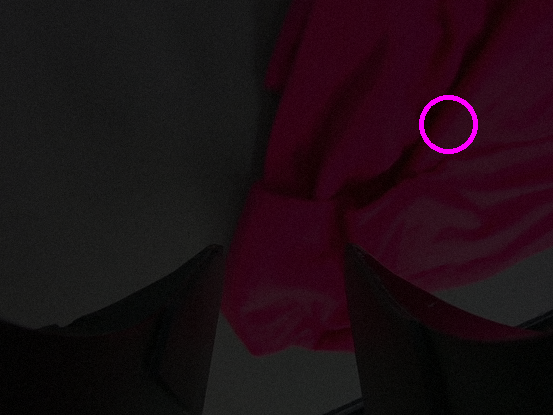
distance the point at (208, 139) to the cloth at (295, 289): 9 centimeters.
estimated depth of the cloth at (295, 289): 19 centimeters.
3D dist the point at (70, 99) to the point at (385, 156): 14 centimeters.
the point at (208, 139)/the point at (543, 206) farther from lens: The point at (543, 206).
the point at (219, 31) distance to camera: 15 centimeters.
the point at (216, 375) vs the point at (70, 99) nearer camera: The point at (70, 99).
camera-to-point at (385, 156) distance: 18 centimeters.
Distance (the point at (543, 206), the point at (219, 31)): 24 centimeters.
